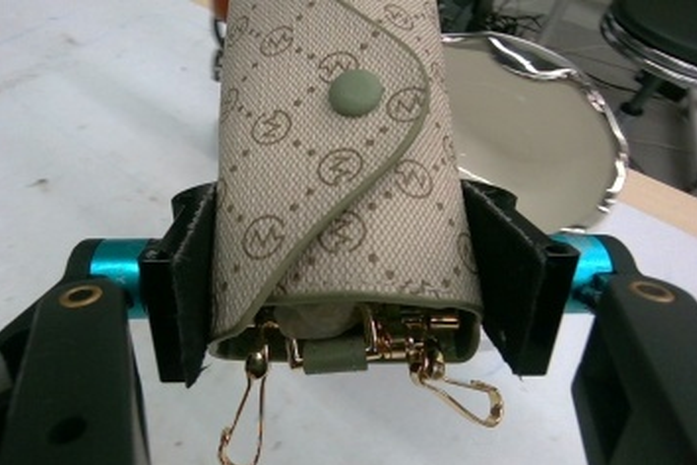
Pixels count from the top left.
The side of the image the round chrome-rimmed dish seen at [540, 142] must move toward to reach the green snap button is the left.
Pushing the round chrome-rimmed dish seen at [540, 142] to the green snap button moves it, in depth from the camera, closer
